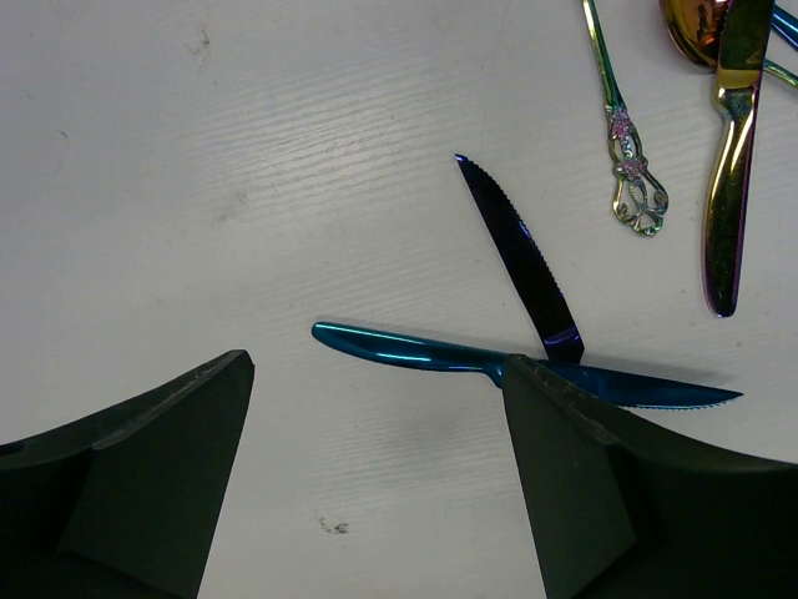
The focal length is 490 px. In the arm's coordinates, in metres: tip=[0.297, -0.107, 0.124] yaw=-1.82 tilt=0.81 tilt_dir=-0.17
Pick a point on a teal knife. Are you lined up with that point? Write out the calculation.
Teal knife: at (412, 351)
Going straight down, the gripper lands at: (400, 323)
Offset right in the picture ≈ 0.006 m
Offset up in the picture ≈ -0.015 m
Picture right, in the arm's axes = (cos(yaw), sin(yaw)) = (cos(-1.82), sin(-1.82)) = (-0.247, -0.969)
Picture up, in the arm's axes = (-sin(yaw), cos(yaw)) = (0.969, -0.247)
Move = offset right × picture right + offset up × picture up = 0.006 × (-0.247, -0.969) + (-0.015) × (0.969, -0.247) = (-0.016, -0.002) m
Target = tip + move = (0.297, -0.107) + (-0.016, -0.002) = (0.281, -0.109) m
Distance to move = √((-0.016)² + (-0.002)²) = 0.016 m
Lined up (within 0.02 m)? 0.016 < 0.02, so yes
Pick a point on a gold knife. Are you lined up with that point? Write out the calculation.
Gold knife: at (730, 187)
Going straight down, the gripper lands at: (400, 323)
Offset right in the picture ≈ 0.159 m
Offset up in the picture ≈ 0.068 m
Picture right, in the arm's axes = (cos(yaw), sin(yaw)) = (cos(-1.82), sin(-1.82)) = (-0.247, -0.969)
Picture up, in the arm's axes = (-sin(yaw), cos(yaw)) = (0.969, -0.247)
Move = offset right × picture right + offset up × picture up = 0.159 × (-0.247, -0.969) + 0.068 × (0.969, -0.247) = (0.027, -0.171) m
Target = tip + move = (0.297, -0.107) + (0.027, -0.171) = (0.324, -0.278) m
Distance to move = √(0.027² + (-0.171)²) = 0.173 m
Lined up (within 0.02 m)? 0.173 ≥ 0.02, so no
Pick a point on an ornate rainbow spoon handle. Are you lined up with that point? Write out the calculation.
Ornate rainbow spoon handle: at (635, 187)
Going straight down, the gripper lands at: (400, 323)
Offset right in the picture ≈ 0.116 m
Offset up in the picture ≈ 0.069 m
Picture right, in the arm's axes = (cos(yaw), sin(yaw)) = (cos(-1.82), sin(-1.82)) = (-0.247, -0.969)
Picture up, in the arm's axes = (-sin(yaw), cos(yaw)) = (0.969, -0.247)
Move = offset right × picture right + offset up × picture up = 0.116 × (-0.247, -0.969) + 0.069 × (0.969, -0.247) = (0.038, -0.129) m
Target = tip + move = (0.297, -0.107) + (0.038, -0.129) = (0.335, -0.236) m
Distance to move = √(0.038² + (-0.129)²) = 0.134 m
Lined up (within 0.02 m)? 0.134 ≥ 0.02, so no
